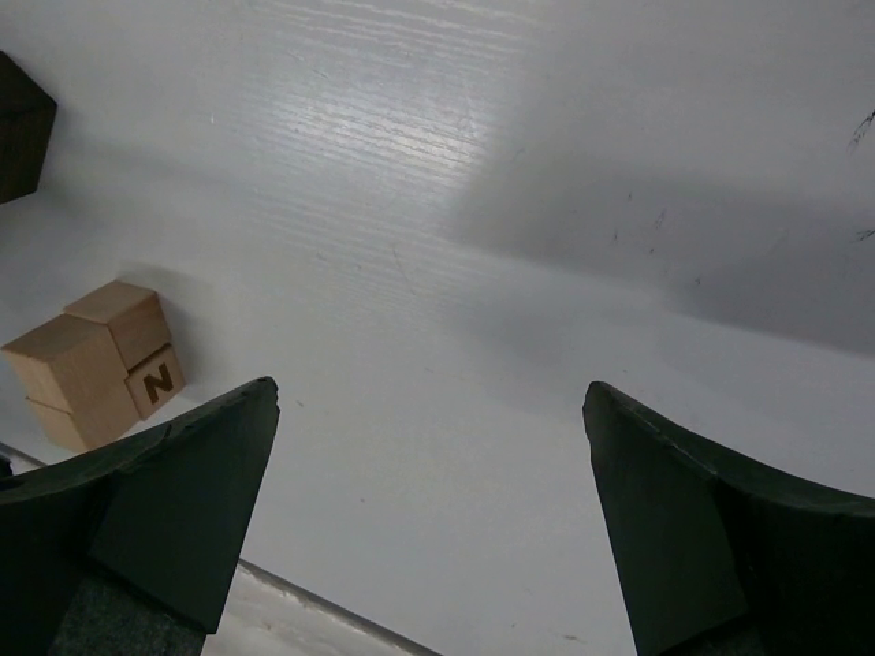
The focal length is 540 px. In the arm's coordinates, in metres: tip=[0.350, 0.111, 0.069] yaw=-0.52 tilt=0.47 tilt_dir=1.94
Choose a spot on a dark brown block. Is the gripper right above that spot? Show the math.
Dark brown block: pixel (29, 110)
Where the gripper would land: (492, 296)
Gap right in the image ~ -0.195 m
Gap up in the image ~ 0.052 m
Image right, in the arm's axes = (cos(yaw), sin(yaw)) = (cos(-0.52), sin(-0.52)) = (0.868, -0.497)
Image up, in the arm's axes = (-sin(yaw), cos(yaw)) = (0.497, 0.868)
Move = gap right * image right + gap up * image up = -0.195 * (0.868, -0.497) + 0.052 * (0.497, 0.868) = (-0.143, 0.142) m
Goal = tip + move = (0.350, 0.111) + (-0.143, 0.142) = (0.207, 0.253) m
Distance to move = sqrt((-0.143)**2 + 0.142**2) = 0.202 m
Lined up (within 0.02 m)? 0.202 >= 0.02, so no
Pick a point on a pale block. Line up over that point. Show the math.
Pale block: pixel (126, 308)
Where the gripper would land: (492, 296)
Gap right in the image ~ -0.174 m
Gap up in the image ~ -0.034 m
Image right, in the arm's axes = (cos(yaw), sin(yaw)) = (cos(-0.52), sin(-0.52)) = (0.868, -0.497)
Image up, in the arm's axes = (-sin(yaw), cos(yaw)) = (0.497, 0.868)
Move = gap right * image right + gap up * image up = -0.174 * (0.868, -0.497) + (-0.034) * (0.497, 0.868) = (-0.168, 0.057) m
Goal = tip + move = (0.350, 0.111) + (-0.168, 0.057) = (0.182, 0.168) m
Distance to move = sqrt((-0.168)**2 + 0.057**2) = 0.177 m
Lined up before moving (within 0.02 m)? 0.177 >= 0.02, so no
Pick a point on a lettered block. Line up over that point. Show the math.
Lettered block: pixel (156, 381)
Where the gripper would land: (492, 296)
Gap right in the image ~ -0.175 m
Gap up in the image ~ -0.081 m
Image right, in the arm's axes = (cos(yaw), sin(yaw)) = (cos(-0.52), sin(-0.52)) = (0.868, -0.497)
Image up, in the arm's axes = (-sin(yaw), cos(yaw)) = (0.497, 0.868)
Move = gap right * image right + gap up * image up = -0.175 * (0.868, -0.497) + (-0.081) * (0.497, 0.868) = (-0.192, 0.017) m
Goal = tip + move = (0.350, 0.111) + (-0.192, 0.017) = (0.158, 0.128) m
Distance to move = sqrt((-0.192)**2 + 0.017**2) = 0.193 m
Lined up before moving (within 0.02 m)? 0.193 >= 0.02, so no
